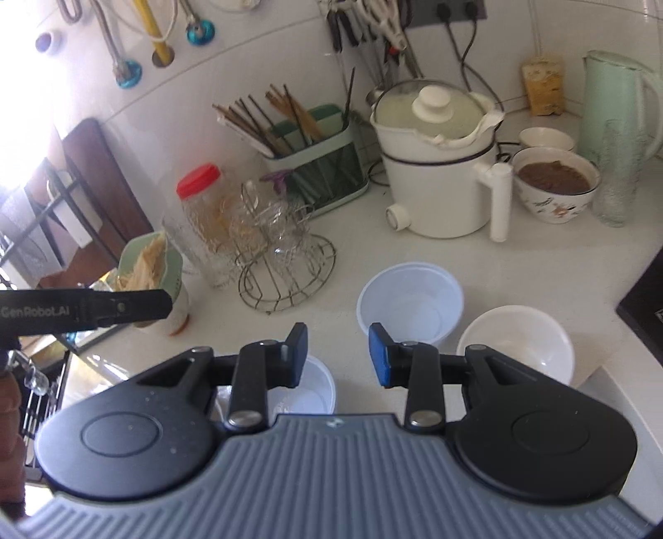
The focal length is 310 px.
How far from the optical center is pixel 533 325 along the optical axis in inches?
10.27

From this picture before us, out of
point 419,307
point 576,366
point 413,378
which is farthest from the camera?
point 419,307

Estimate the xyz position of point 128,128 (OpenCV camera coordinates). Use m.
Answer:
(-0.405, -0.243, 0.460)

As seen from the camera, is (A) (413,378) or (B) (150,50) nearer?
(A) (413,378)

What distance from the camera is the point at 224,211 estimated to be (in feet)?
1.485

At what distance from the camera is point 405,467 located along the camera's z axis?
0.139 ft

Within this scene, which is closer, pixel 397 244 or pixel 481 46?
pixel 397 244

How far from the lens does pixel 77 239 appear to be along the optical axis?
0.398 metres

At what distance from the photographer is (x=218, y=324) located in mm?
448

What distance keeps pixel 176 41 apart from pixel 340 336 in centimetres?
57.4

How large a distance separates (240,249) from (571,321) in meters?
0.477

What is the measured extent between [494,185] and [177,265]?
460 mm

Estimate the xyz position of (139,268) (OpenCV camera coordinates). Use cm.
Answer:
(-27.7, 2.2, 36.8)

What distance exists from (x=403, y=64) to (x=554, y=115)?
0.543 metres

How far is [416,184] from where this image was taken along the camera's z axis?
0.390 m

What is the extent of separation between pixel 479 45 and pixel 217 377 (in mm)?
825

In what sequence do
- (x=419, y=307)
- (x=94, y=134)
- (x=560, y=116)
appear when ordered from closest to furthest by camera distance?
(x=419, y=307), (x=94, y=134), (x=560, y=116)

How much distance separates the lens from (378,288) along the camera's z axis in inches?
14.33

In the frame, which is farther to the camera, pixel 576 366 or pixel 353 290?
pixel 353 290

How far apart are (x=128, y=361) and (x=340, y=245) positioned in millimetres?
442

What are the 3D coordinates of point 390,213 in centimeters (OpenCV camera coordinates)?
(8.1, -6.0, 45.6)

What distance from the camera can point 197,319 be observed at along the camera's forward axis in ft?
1.544

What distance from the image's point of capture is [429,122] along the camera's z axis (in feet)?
1.200
